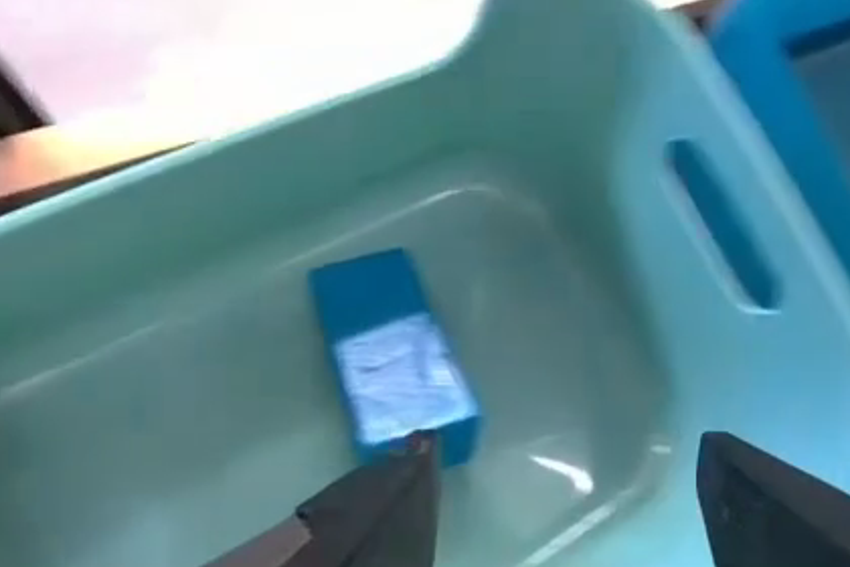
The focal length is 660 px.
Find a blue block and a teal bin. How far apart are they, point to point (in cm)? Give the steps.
Blue block: pixel (403, 385), depth ≈ 16.8 cm
Teal bin: pixel (110, 422), depth ≈ 16.8 cm
Offset in the image plane ≈ 7.6 cm
Depth offset = 16.8 - 16.8 = 0.0 cm
Straight-line distance = √(offset in the image plane² + depth offset²) = √(7.6² + 0.0²) = 7.6 cm
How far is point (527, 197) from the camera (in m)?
0.210
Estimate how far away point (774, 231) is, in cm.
14.6
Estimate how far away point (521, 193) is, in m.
0.210
